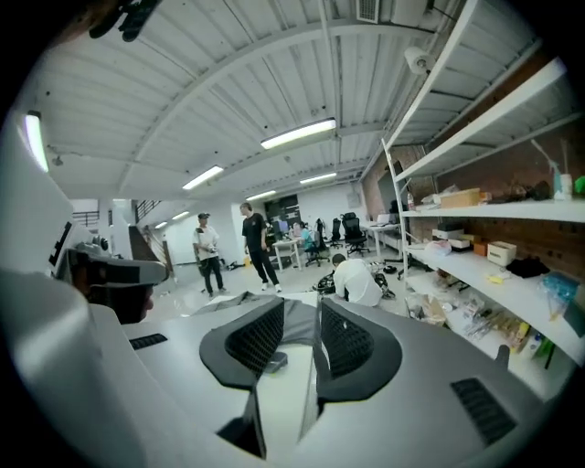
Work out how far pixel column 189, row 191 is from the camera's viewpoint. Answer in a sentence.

The estimated depth of pixel column 189, row 191 from the camera is 11.7 ft.

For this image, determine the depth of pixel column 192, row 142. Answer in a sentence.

Looking through the camera, pixel column 192, row 142 is about 6.0 ft away.

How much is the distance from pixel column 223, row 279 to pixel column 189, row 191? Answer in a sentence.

The actual distance between pixel column 223, row 279 and pixel column 189, row 191 is close to 9.6 ft.

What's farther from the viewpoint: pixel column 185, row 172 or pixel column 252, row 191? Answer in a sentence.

Between pixel column 185, row 172 and pixel column 252, row 191, the one lying at greater depth is pixel column 252, row 191.

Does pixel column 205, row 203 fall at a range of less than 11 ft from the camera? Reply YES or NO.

NO

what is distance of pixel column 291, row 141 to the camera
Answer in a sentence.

In this image, the depth of pixel column 291, row 141 is roughly 8.8 ft.

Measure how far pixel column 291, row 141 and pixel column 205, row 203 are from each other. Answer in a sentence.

The actual distance between pixel column 291, row 141 and pixel column 205, row 203 is close to 13.6 ft.

